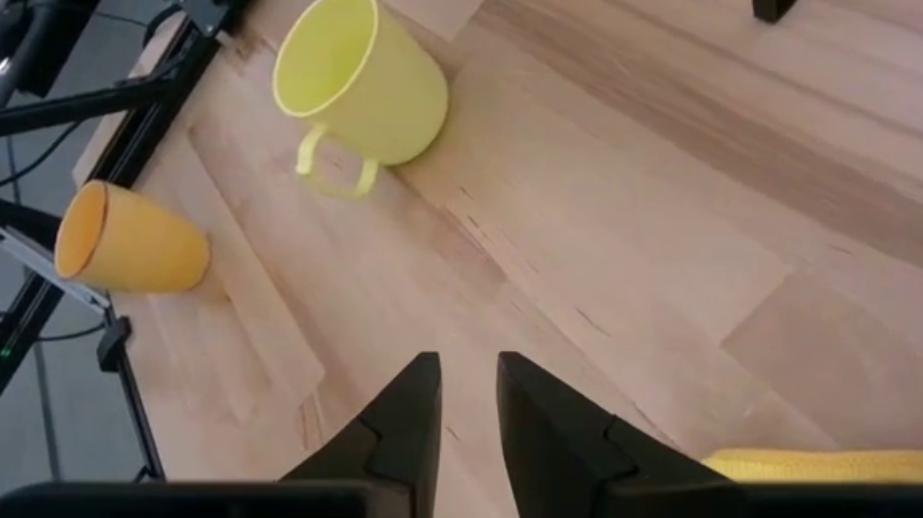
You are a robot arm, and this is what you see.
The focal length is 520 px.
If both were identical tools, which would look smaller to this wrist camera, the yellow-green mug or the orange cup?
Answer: the orange cup
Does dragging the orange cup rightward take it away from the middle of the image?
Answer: no
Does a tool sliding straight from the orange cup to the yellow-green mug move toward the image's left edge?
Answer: no
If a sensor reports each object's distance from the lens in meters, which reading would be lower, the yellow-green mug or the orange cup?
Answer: the yellow-green mug
